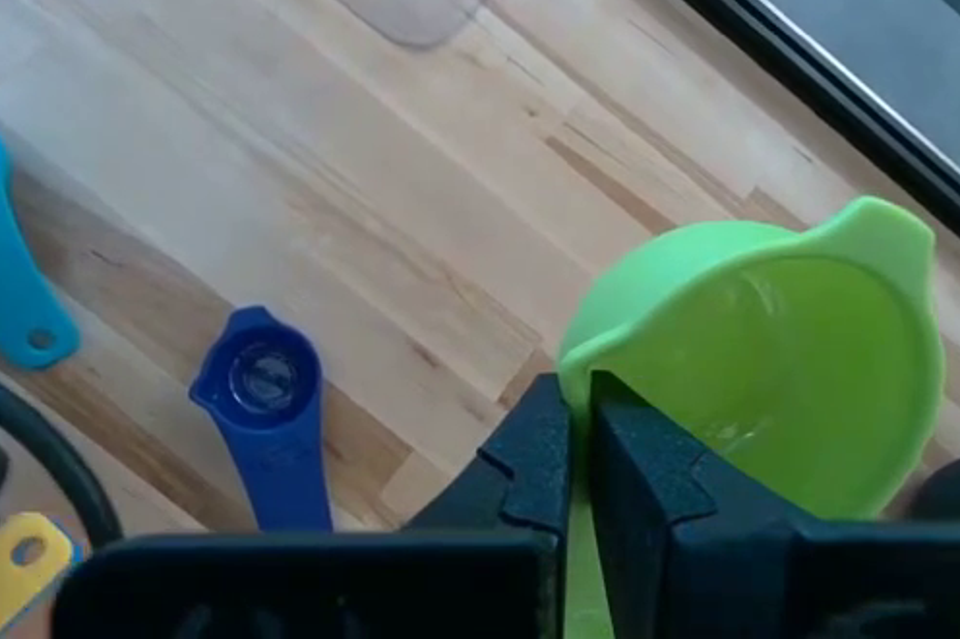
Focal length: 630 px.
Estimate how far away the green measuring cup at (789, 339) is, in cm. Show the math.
Physical span ≈ 7.2 cm
Endpoints: (598, 279), (942, 387)
Apparent span = √((942 - 598)² + (387 - 279)²) = 361 px
Distance = focal length · physical span / apparent span = 630 · 7.2 / 361 = 12.6 cm
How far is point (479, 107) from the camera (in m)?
0.36
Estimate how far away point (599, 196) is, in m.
0.37
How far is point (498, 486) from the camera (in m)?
0.07
